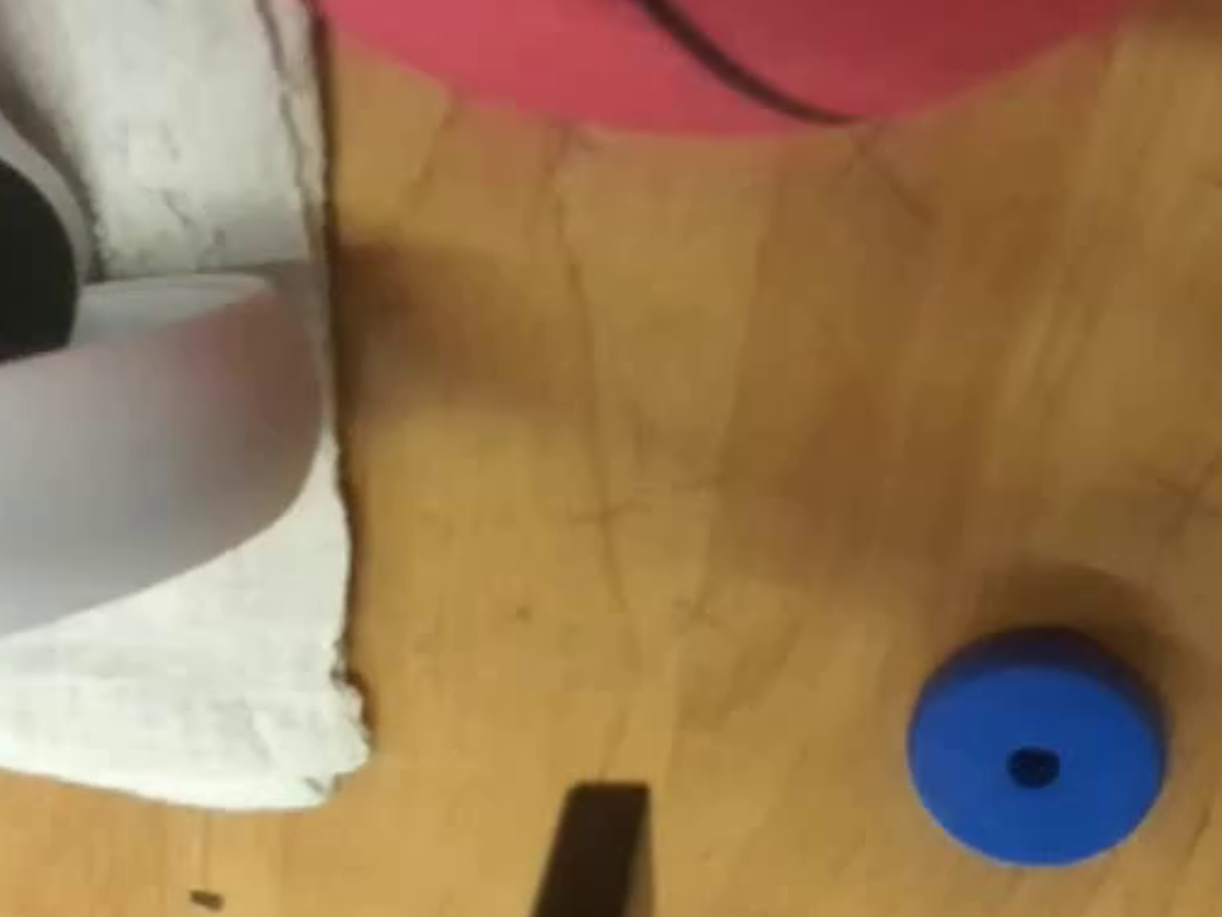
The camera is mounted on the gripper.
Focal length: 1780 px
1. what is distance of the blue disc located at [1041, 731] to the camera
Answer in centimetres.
26
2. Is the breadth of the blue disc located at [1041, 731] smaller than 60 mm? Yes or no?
yes
